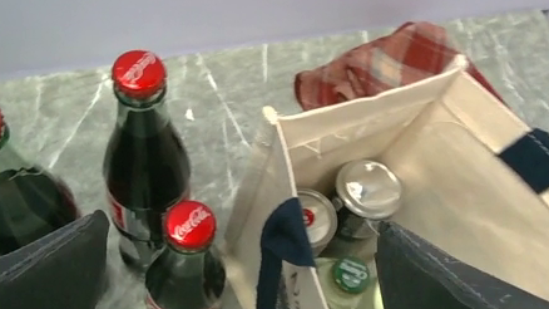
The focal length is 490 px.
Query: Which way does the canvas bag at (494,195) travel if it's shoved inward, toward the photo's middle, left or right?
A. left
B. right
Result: A.
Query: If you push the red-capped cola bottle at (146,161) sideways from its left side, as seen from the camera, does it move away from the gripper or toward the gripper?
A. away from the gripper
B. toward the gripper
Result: B.
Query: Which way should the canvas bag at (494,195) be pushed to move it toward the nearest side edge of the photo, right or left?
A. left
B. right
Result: B.
